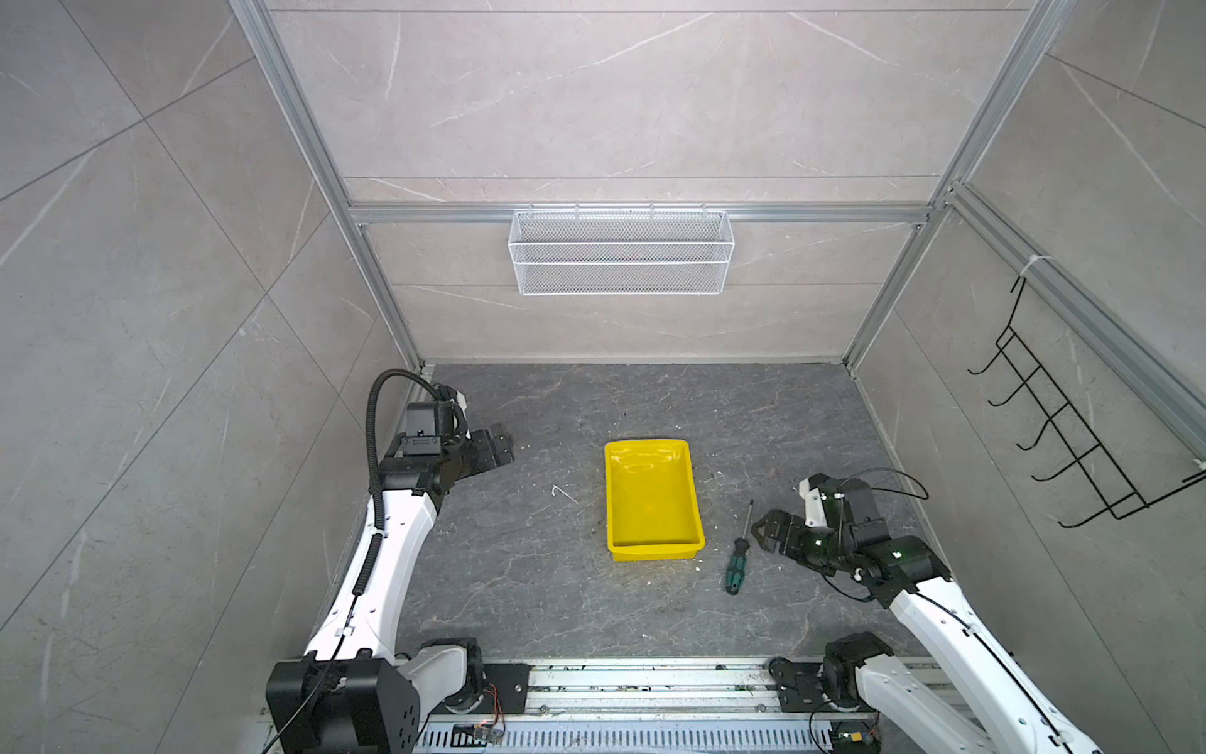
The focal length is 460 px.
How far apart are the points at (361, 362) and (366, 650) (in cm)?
76.6
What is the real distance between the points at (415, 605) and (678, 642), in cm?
47.9
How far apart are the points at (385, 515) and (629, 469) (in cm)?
60.1
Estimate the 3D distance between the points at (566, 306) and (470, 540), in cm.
59.0
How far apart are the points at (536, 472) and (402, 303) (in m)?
0.54
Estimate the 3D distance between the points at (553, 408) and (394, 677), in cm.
76.9
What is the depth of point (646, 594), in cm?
84.8
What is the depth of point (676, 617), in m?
0.83
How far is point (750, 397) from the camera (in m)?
1.16
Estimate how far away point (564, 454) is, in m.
1.05
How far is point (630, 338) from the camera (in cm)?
121.2
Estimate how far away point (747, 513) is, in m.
0.94
